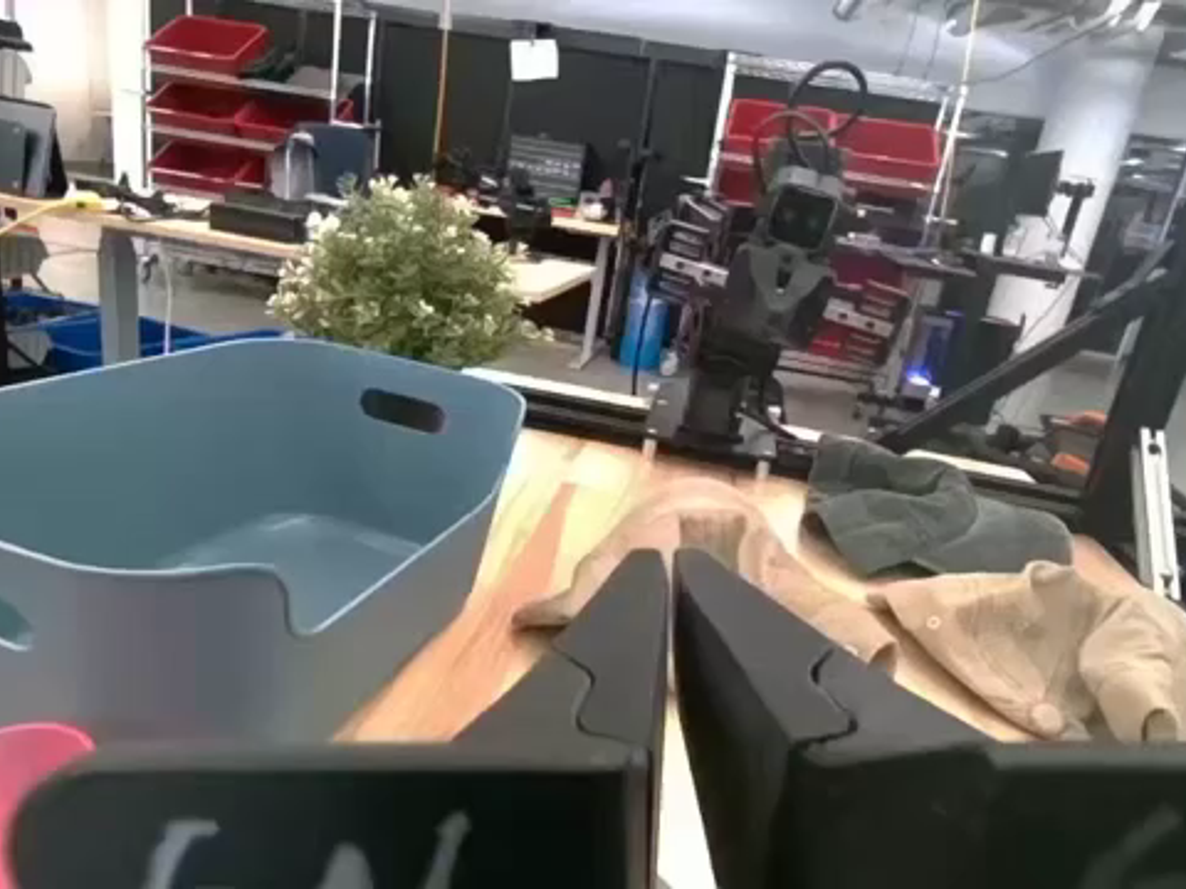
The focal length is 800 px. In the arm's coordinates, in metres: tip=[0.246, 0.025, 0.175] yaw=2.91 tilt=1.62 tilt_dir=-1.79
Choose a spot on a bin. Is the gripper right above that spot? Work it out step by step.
Bin: pixel (208, 544)
Where the gripper would land: below the image
Offset right in the image ≈ -0.213 m
Offset up in the image ≈ 0.324 m
Image right, in the arm's axes = (cos(yaw), sin(yaw)) = (cos(2.91), sin(2.91)) = (-0.973, 0.230)
Image up, in the arm's axes = (-sin(yaw), cos(yaw)) = (-0.230, -0.973)
Move = offset right * image right + offset up * image up = -0.213 * (-0.973, 0.230) + 0.324 * (-0.230, -0.973) = (0.133, -0.364) m
New position = tip + move = (0.246, 0.025) + (0.133, -0.364) = (0.379, -0.339) m
Distance to move = sqrt(0.133^2 + (-0.364)^2) = 0.388 m
Lined up (within 0.02 m)? 0.388 >= 0.02, so no
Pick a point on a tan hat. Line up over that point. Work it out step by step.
Tan hat: pixel (1088, 658)
Where the gripper would land: below the image
Offset right in the image ≈ 0.292 m
Offset up in the image ≈ 0.298 m
Image right, in the arm's axes = (cos(yaw), sin(yaw)) = (cos(2.91), sin(2.91)) = (-0.973, 0.230)
Image up, in the arm's axes = (-sin(yaw), cos(yaw)) = (-0.230, -0.973)
Move = offset right * image right + offset up * image up = 0.292 * (-0.973, 0.230) + 0.298 * (-0.230, -0.973) = (-0.353, -0.223) m
New position = tip + move = (0.246, 0.025) + (-0.353, -0.223) = (-0.107, -0.198) m
Distance to move = sqrt((-0.353)^2 + (-0.223)^2) = 0.418 m
Lined up to begin with (within 0.02 m)? 0.418 >= 0.02, so no
